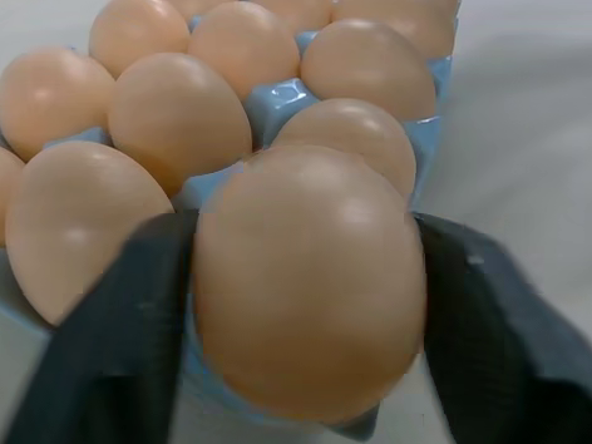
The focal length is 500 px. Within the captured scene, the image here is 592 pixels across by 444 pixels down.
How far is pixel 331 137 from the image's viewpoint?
124mm

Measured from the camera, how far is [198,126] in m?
0.129

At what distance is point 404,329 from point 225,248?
0.097 ft

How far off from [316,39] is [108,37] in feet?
0.225

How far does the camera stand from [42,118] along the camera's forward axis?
0.135 meters

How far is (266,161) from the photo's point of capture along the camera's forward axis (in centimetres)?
8.6

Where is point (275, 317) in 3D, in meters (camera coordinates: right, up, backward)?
(-0.003, -0.014, -0.073)

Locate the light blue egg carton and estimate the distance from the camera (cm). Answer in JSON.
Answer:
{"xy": [284, 104], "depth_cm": 14.6}

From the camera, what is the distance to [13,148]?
141mm

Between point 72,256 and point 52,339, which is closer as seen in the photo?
point 52,339

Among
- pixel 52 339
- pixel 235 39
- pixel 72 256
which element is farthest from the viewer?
pixel 235 39

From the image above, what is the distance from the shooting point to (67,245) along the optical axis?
3.98 inches

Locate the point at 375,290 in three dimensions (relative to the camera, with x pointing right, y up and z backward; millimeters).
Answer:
(12, -10, -75)

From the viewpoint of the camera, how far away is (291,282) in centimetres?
7.3

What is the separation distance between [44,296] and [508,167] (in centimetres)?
17.7

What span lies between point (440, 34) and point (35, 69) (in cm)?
13.5

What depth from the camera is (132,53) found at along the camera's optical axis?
0.156 metres

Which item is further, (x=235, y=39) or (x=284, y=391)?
(x=235, y=39)
